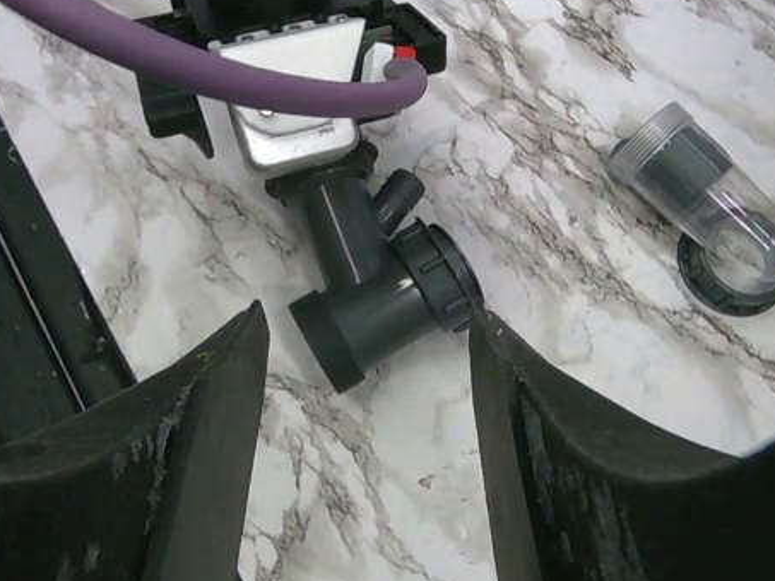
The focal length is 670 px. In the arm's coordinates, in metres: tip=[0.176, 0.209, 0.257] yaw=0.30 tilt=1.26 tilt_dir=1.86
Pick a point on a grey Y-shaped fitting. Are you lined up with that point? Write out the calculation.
Grey Y-shaped fitting: pixel (402, 286)
Spot straight below the gripper: (364, 439)
Error right in the image ≈ 0.020 m
Error up in the image ≈ 0.071 m
Image right, in the arm's axes = (cos(yaw), sin(yaw)) = (cos(0.30), sin(0.30)) = (0.955, 0.296)
Image up, in the arm's axes = (-sin(yaw), cos(yaw)) = (-0.296, 0.955)
Move = error right × image right + error up × image up = 0.020 × (0.955, 0.296) + 0.071 × (-0.296, 0.955) = (-0.002, 0.074) m
New position = tip + move = (0.176, 0.209) + (-0.002, 0.074) = (0.174, 0.283) m
Length of the move = √((-0.002)² + 0.074²) = 0.074 m
Lined up (within 0.02 m)? 0.074 ≥ 0.02, so no
